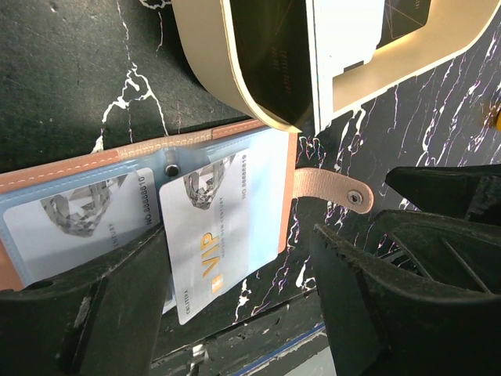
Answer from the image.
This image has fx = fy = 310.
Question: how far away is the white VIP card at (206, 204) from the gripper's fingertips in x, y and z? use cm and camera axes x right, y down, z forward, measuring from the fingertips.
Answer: (-1.6, -1.3, -0.8)

